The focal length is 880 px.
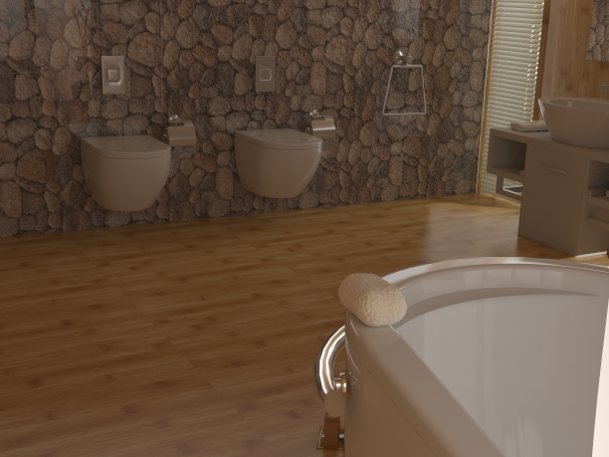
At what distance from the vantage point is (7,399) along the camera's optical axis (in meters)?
2.87

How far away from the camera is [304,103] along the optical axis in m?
5.28

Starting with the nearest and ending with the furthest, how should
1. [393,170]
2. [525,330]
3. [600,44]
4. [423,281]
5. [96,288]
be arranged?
[423,281]
[525,330]
[96,288]
[600,44]
[393,170]

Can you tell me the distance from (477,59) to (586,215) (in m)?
1.64

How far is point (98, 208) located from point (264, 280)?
4.06 ft

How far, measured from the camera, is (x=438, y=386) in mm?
1524

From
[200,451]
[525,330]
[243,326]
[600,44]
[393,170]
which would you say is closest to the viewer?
[525,330]

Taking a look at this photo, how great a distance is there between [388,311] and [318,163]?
3.34 meters

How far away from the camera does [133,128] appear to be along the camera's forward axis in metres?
4.83

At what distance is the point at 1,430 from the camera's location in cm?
267

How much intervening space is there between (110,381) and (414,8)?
337cm

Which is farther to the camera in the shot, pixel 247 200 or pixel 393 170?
pixel 393 170

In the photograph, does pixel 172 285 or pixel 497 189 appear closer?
pixel 172 285

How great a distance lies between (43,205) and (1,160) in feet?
1.04

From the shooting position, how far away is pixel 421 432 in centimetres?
146

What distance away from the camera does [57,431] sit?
2674 millimetres

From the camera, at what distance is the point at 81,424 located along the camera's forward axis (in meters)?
2.72

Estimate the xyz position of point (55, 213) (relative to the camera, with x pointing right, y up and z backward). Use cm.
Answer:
(-132, 8, -474)

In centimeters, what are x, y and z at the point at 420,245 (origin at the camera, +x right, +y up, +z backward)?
(63, -9, -477)

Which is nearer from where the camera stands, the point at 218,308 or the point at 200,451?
the point at 200,451

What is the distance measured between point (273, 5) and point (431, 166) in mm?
1552

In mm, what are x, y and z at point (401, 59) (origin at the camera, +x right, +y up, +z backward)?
(599, 1042, -5443)

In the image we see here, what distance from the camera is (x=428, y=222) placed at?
17.3ft
